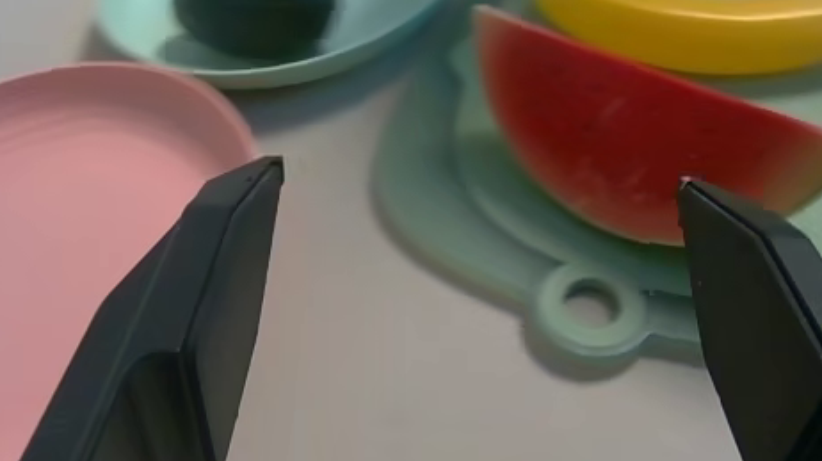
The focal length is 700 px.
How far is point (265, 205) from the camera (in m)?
0.117
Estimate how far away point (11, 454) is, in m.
0.214
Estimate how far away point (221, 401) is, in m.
0.093
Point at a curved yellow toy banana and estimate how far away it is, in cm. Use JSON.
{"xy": [689, 32], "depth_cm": 29.1}
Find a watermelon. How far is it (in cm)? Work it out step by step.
Position in the image: (605, 130)
Edges: (488, 97), (797, 209)
Size in pixels = √((797 - 488)² + (209 - 97)²) = 329 px
True size ≈ 10.6 cm
Distance from the camera = focal length × true size / size in pixels = 700 × 10.6 / 329 = 22.6 cm
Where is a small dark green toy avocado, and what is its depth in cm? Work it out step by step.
Position in the image: (262, 2)
Edges: (175, 0), (335, 0)
Size in pixels = 335 - 175 = 160 px
True size ≈ 7.3 cm
Distance from the camera = focal length × true size / size in pixels = 700 × 7.3 / 160 = 31.9 cm
